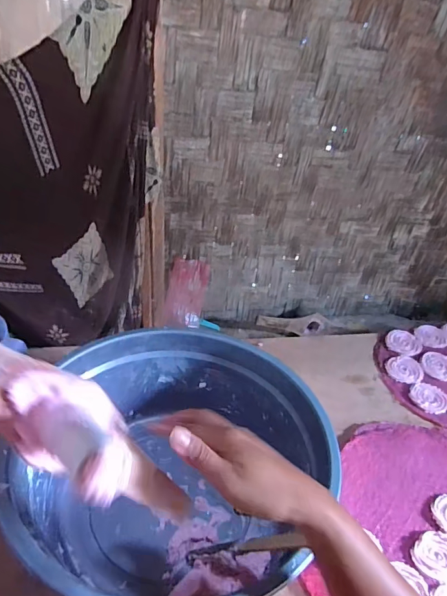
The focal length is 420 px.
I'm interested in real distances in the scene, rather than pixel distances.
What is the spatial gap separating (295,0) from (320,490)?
0.747 metres

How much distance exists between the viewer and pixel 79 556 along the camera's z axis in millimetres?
522

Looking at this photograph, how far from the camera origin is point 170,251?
989 millimetres

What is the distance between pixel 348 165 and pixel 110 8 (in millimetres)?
527

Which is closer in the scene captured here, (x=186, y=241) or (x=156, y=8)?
(x=156, y=8)

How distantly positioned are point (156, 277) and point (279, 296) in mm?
351

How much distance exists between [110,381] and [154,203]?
0.347 m

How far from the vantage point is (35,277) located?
787 mm

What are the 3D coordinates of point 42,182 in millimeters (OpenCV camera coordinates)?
(-284, -171, 715)

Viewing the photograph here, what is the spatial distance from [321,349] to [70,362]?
570 mm

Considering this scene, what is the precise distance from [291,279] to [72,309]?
54.1cm

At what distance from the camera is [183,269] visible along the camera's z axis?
40.07 inches

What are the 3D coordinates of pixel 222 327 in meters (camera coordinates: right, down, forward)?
(-0.003, 0.084, 1.100)

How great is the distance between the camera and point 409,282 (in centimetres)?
116.5

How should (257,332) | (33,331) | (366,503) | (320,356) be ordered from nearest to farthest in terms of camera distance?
(366,503), (33,331), (320,356), (257,332)

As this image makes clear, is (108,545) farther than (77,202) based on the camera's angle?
No

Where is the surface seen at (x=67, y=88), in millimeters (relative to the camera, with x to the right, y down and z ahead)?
(-215, -279, 656)

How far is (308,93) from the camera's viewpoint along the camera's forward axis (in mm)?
845

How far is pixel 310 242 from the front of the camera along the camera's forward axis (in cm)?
105.0

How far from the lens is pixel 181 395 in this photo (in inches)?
28.60

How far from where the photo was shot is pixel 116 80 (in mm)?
662

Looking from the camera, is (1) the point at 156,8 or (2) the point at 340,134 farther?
(2) the point at 340,134

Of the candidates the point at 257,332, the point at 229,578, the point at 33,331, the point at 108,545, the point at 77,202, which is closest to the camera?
the point at 229,578
